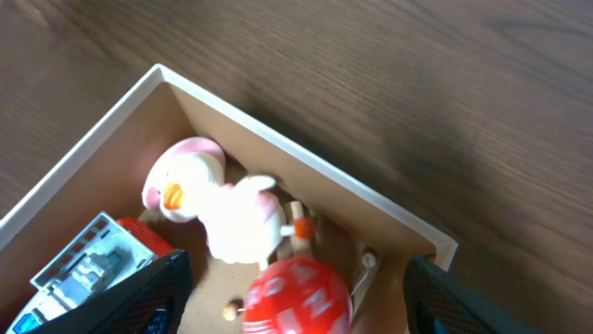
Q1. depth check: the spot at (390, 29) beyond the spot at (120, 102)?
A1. yes

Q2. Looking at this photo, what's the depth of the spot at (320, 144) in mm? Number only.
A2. 267

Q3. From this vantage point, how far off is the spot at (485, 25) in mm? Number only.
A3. 324

